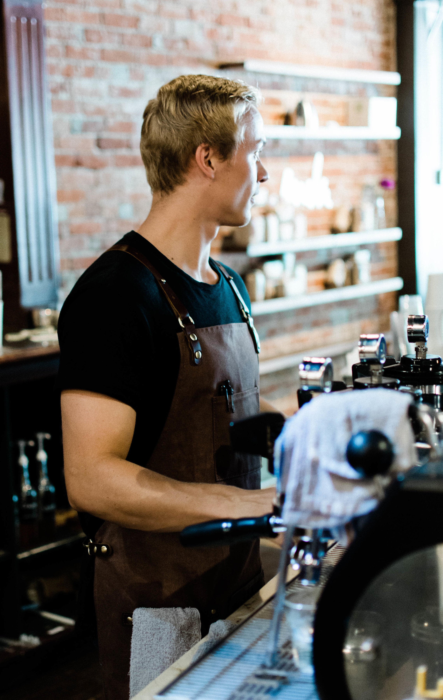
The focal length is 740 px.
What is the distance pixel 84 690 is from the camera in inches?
112

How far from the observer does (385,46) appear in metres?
5.60

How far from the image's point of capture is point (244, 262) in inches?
168

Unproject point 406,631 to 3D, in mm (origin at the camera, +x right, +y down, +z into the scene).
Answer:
(221, 336, 882)

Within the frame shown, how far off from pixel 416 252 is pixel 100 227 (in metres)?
3.06

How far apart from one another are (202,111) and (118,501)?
81 cm

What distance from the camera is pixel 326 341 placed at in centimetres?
509

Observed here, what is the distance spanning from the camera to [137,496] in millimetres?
1222

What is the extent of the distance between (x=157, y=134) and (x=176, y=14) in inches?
101

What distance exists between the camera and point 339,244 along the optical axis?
15.2 feet

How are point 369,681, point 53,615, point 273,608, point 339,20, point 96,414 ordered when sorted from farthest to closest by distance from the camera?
1. point 339,20
2. point 53,615
3. point 96,414
4. point 273,608
5. point 369,681

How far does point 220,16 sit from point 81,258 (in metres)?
1.69

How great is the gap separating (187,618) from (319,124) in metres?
4.12

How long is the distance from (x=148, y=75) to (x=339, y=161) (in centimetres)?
187

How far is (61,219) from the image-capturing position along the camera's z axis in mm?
3279

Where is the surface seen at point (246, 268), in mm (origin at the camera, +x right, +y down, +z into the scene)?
(148, -476, 4281)

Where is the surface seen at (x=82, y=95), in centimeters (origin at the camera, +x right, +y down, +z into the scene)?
(-62, -113, 329)

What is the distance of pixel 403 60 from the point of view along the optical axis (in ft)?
18.6

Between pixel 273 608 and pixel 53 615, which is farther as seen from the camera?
pixel 53 615

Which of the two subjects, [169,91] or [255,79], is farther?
[255,79]

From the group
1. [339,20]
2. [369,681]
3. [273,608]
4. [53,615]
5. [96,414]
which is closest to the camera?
[369,681]

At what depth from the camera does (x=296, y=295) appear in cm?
446
